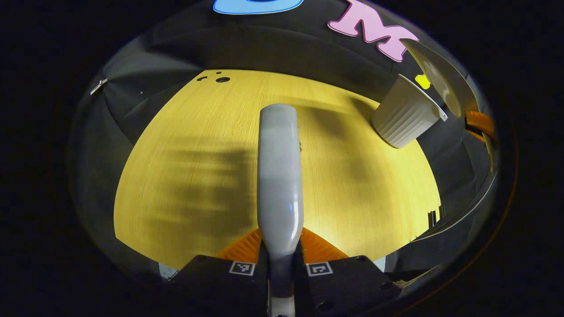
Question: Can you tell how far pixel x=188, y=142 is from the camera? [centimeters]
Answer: 27.0 cm

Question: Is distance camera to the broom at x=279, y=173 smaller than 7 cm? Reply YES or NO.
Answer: NO

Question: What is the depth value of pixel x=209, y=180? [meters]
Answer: 0.235 m

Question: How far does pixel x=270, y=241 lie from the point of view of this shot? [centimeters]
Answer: 9.4 cm

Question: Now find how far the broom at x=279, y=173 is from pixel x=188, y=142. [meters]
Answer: 0.264 m

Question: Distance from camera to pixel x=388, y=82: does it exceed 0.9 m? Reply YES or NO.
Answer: NO

